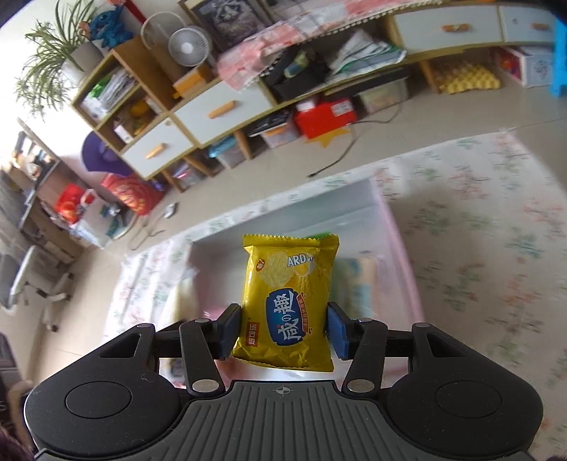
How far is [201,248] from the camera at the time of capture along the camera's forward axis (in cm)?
34.2

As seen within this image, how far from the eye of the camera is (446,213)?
0.24m

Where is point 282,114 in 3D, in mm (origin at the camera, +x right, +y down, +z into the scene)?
(-7, -503, 928)

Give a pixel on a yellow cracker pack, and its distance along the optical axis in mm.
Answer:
[289,301], 117 mm

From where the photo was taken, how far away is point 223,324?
3.75 inches

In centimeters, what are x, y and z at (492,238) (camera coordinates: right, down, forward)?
(20.1, -0.6, 19.8)

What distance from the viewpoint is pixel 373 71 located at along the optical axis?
719 millimetres

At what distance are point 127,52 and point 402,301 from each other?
1164mm

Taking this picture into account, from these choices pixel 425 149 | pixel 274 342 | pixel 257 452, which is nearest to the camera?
pixel 257 452

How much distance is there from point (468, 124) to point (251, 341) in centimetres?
93.8

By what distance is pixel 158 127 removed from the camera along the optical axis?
3.066 ft

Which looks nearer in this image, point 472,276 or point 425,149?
point 472,276

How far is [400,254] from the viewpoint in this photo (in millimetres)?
212

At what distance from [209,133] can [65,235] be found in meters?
1.77

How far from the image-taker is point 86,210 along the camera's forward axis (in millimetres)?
1324

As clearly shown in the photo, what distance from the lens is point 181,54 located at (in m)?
0.78

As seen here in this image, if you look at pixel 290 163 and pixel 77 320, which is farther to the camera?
pixel 77 320

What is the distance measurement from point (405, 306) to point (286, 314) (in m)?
0.12
